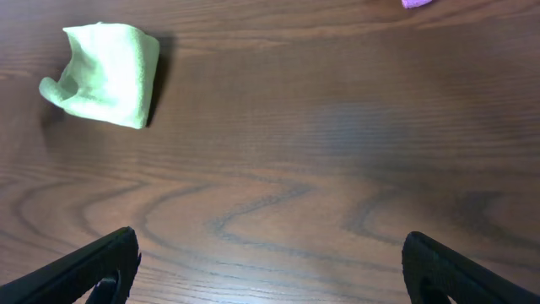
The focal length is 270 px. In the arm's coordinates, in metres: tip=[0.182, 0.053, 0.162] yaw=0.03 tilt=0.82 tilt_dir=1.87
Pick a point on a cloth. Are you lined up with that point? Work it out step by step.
Cloth: at (102, 89)
Going straight down, the gripper lands at: (319, 253)
Gap right in the picture: about -0.268 m
Gap up in the picture: about 0.197 m
Picture right, in the arm's axes = (cos(yaw), sin(yaw)) = (cos(0.03), sin(0.03)) = (1.000, 0.030)
Picture up, in the arm's axes = (-sin(yaw), cos(yaw)) = (-0.030, 1.000)
Move = gap right * picture right + gap up * picture up = -0.268 * (1.000, 0.030) + 0.197 * (-0.030, 1.000) = (-0.274, 0.189) m
Target = tip + move = (0.182, 0.053) + (-0.274, 0.189) = (-0.092, 0.242) m
Length of the move = sqrt((-0.274)^2 + 0.189^2) = 0.333 m
Lined up (within 0.02 m)? 0.333 >= 0.02, so no
